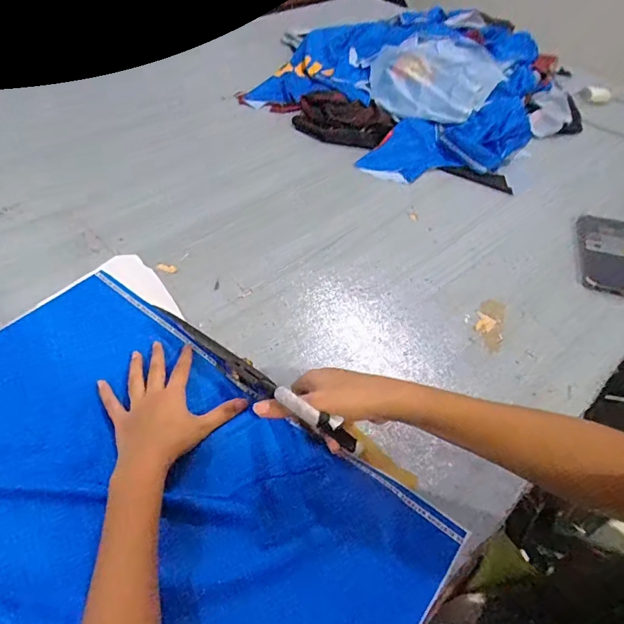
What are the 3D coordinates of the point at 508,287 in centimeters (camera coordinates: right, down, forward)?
(27.0, -3.4, 62.1)

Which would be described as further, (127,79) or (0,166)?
(127,79)

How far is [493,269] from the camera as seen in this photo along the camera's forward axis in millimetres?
649

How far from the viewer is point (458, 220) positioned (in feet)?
2.395

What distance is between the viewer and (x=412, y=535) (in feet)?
1.343

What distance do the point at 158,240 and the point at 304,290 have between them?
22.6 centimetres

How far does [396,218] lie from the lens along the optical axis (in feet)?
2.426

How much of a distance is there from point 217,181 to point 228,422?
43.7cm

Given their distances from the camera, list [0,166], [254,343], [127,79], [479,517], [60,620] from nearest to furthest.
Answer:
[60,620], [479,517], [254,343], [0,166], [127,79]

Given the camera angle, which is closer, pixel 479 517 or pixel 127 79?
pixel 479 517

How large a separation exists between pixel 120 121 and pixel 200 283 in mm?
472

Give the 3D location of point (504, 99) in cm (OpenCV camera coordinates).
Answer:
(40.3, -44.5, 94.8)

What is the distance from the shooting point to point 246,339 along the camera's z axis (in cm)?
54.3

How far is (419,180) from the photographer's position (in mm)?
801

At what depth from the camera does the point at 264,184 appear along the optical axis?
76.7cm

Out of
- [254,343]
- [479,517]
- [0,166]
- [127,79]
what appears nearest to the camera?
[479,517]

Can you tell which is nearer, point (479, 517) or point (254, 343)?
point (479, 517)

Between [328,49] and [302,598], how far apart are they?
1.121m

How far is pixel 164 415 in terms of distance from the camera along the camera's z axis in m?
0.440

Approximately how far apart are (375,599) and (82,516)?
26.0 centimetres

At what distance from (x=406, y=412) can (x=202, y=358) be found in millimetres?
241

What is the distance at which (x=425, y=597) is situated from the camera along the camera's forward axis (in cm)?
37.8

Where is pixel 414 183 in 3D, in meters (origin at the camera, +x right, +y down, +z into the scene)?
(0.181, -0.228, 0.801)
